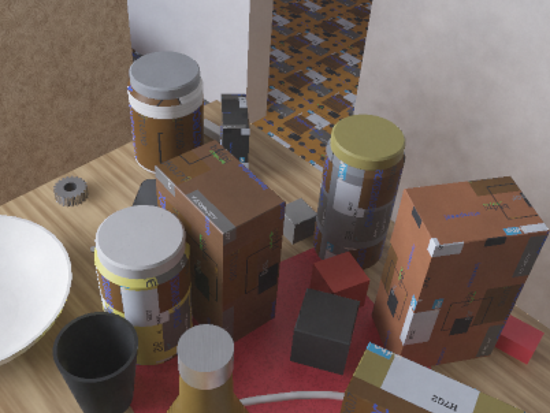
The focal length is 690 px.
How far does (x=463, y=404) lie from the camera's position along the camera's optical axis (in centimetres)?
41.0

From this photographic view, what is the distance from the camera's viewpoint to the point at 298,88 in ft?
7.394

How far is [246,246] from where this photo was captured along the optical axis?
1.842ft

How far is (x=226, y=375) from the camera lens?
36.8cm

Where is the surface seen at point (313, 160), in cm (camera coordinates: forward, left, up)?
(199.4, -11.2, 13.2)

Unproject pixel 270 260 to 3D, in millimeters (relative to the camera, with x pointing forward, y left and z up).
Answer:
(598, 4, -47)

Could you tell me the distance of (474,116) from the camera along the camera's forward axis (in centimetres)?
104.2

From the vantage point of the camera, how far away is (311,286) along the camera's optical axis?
2.262ft

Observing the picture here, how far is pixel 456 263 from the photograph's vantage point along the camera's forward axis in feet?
1.757

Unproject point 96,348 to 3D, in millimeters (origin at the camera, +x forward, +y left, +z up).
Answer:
(588, 152, -121)

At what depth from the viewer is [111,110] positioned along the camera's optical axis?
1.089 meters

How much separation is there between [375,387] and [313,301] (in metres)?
0.211

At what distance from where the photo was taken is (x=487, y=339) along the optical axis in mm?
629

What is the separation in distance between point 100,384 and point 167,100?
32.3 centimetres
